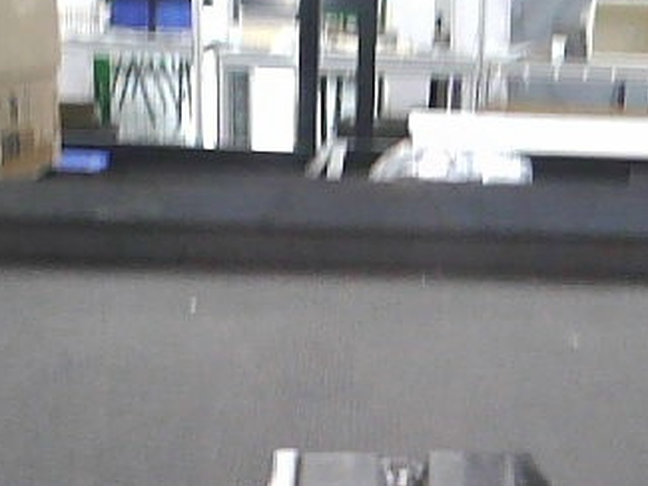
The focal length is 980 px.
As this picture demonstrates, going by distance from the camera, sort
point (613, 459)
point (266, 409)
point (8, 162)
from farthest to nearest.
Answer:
1. point (8, 162)
2. point (266, 409)
3. point (613, 459)

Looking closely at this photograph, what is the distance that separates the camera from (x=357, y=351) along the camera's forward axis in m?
0.692

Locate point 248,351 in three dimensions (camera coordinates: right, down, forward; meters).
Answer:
(-0.053, 0.076, 0.692)

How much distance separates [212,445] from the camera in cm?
55.3

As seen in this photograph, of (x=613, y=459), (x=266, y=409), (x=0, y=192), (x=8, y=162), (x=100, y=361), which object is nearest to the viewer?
(x=613, y=459)

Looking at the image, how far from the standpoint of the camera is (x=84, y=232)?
90.1 centimetres

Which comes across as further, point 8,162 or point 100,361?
point 8,162

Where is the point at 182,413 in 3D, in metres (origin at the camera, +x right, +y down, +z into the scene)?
(-0.084, 0.102, 0.594)

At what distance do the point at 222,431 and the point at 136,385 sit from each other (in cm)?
8.9

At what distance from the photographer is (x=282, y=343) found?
709mm

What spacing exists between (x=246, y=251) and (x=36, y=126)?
327 mm

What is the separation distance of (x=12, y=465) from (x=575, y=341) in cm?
39.9

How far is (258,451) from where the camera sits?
0.545 metres

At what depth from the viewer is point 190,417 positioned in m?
0.588

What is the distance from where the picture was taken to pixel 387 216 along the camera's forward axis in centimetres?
87.8

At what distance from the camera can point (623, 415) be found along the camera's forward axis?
0.593 m

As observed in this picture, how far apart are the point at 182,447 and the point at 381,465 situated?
0.460 metres

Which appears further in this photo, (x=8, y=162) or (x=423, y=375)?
(x=8, y=162)

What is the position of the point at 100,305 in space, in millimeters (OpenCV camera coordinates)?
(-176, 50, 792)

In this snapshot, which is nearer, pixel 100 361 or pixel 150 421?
pixel 150 421

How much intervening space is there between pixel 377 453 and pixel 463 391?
0.103m

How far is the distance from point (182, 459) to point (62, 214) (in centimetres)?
41.9

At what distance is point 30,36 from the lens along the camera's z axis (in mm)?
1044
